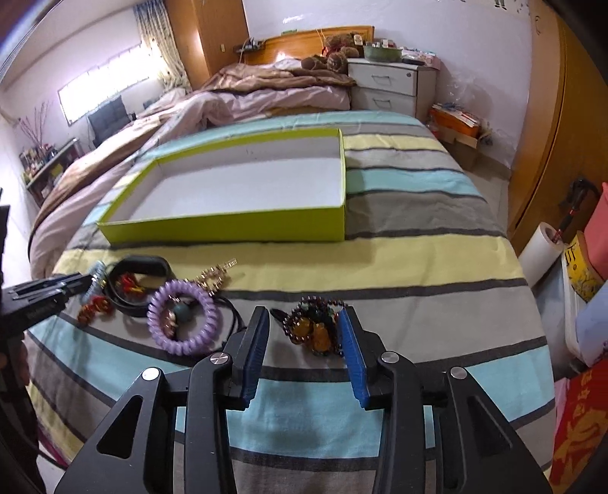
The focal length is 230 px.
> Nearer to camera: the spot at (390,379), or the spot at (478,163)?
spot at (390,379)
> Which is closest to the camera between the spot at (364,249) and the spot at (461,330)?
spot at (461,330)
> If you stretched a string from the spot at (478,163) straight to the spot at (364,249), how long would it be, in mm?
1592
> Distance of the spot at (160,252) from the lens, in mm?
195
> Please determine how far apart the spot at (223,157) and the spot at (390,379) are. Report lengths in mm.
310
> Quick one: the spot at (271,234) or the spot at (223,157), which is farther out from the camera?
spot at (223,157)
